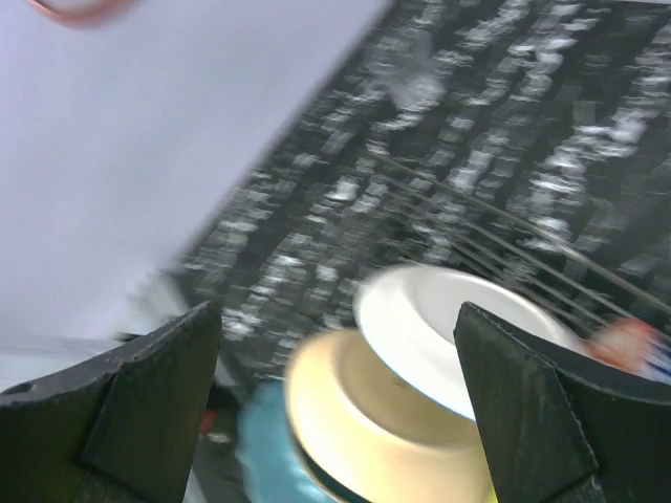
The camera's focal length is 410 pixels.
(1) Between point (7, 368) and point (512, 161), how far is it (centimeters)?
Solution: Around 90.3 centimeters
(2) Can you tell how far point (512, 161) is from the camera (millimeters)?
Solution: Around 514 millimeters
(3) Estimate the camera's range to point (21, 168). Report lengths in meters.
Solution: Around 0.604 meters
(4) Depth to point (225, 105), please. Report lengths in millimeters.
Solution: Around 734 millimeters
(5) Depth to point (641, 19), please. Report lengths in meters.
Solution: Around 0.505 meters
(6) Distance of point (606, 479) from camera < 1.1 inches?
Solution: No
